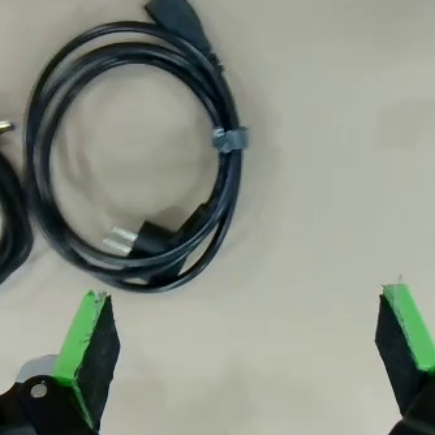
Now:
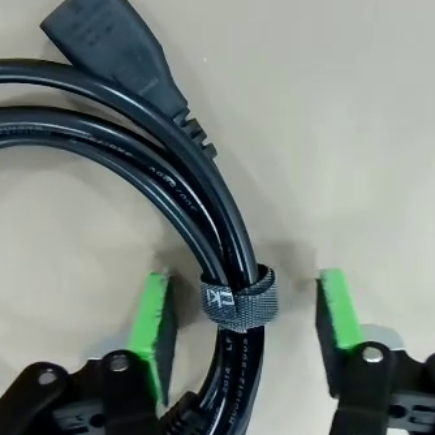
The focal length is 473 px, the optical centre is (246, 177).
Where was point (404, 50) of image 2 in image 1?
[329, 20]
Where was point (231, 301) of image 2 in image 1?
[222, 133]
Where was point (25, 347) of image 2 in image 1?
[117, 179]
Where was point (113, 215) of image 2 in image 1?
[173, 103]
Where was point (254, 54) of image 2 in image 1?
[247, 23]
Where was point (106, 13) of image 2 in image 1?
[173, 2]
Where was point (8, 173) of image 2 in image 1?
[121, 80]
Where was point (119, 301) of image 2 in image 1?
[172, 151]
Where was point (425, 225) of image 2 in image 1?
[348, 121]
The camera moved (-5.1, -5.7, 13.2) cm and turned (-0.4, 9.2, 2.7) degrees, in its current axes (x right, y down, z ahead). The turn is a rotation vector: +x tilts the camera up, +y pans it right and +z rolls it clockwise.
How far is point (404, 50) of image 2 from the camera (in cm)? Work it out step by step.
In image 1: (329, 20)
Lens distortion: too large to triangulate
Estimated depth ≈ 14.7 cm
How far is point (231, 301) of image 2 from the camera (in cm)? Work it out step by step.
In image 1: (222, 133)
Lens distortion: small
Without the rotation = (222, 133) rotated by (0.4, -9.2, -2.7) degrees = (142, 132)
Shift in y = 132 − 301 = -169 px
Pixels from centre = 132 − 177 = -45 px
Depth = (focal length × move down − pixels from centre × move ahead) / shift = (473 × (-5.7) − (-45) × 13.2) / (-169) = (-2696.1 − (-594)) / (-169) = -2102.1 / (-169) = 12.4 cm
